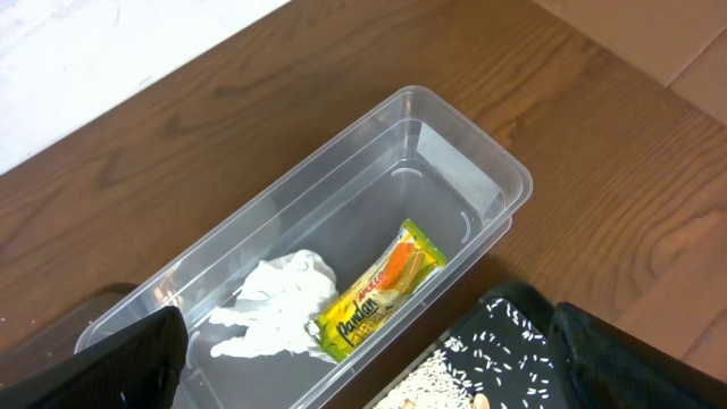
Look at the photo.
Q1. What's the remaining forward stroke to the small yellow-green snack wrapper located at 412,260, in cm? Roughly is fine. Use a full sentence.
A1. Along the tool axis, the small yellow-green snack wrapper located at 412,260 sits beyond the tool tip by 21 cm.

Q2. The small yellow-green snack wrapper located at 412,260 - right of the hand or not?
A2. yes

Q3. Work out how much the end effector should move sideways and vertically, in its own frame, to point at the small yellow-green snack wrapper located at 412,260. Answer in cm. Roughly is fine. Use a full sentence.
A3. Aligning the claw with the small yellow-green snack wrapper located at 412,260 in the end effector's frame takes 5 cm right and 12 cm down.

